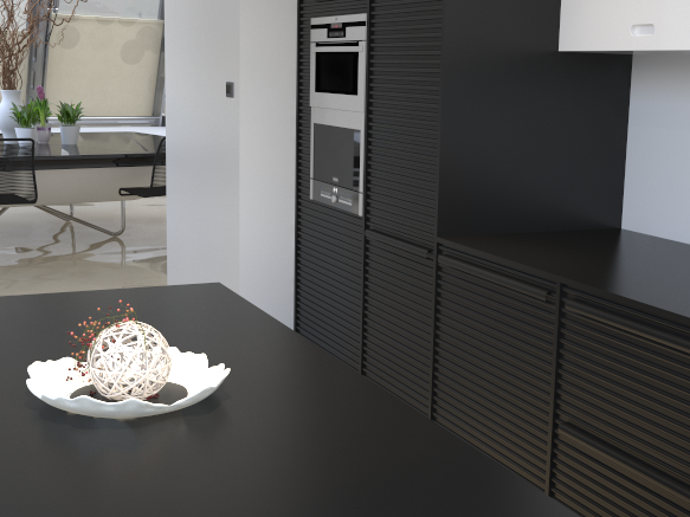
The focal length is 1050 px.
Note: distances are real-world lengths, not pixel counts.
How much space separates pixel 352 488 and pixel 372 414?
0.32 metres

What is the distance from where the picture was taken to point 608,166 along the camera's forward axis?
3.96 m

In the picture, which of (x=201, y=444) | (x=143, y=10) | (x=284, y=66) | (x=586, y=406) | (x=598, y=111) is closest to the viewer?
(x=201, y=444)

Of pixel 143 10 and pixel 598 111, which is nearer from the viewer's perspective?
pixel 598 111

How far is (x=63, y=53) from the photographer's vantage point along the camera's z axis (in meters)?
11.3

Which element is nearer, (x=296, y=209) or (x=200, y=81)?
(x=296, y=209)

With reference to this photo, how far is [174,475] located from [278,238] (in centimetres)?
352

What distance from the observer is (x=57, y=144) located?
8.74m

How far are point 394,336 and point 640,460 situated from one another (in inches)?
58.5

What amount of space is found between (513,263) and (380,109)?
1098 mm

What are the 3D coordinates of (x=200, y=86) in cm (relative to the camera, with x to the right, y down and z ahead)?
(-74, -88, 543)

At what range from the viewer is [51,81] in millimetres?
11406

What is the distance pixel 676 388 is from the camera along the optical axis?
2.59 metres

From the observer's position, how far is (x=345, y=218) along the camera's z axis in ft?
14.7

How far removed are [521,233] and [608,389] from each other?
1074 millimetres

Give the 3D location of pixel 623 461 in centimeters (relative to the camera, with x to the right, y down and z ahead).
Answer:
(75, 55, 278)

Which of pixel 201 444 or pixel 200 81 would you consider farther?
pixel 200 81

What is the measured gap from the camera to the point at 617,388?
282 centimetres

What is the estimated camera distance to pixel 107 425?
1709mm

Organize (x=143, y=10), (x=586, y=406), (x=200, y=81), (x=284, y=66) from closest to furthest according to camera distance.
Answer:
(x=586, y=406)
(x=284, y=66)
(x=200, y=81)
(x=143, y=10)

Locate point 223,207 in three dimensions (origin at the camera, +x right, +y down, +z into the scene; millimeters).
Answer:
(-591, -248, 5151)

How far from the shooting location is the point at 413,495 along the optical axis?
4.72ft

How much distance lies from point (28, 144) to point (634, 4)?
500 cm
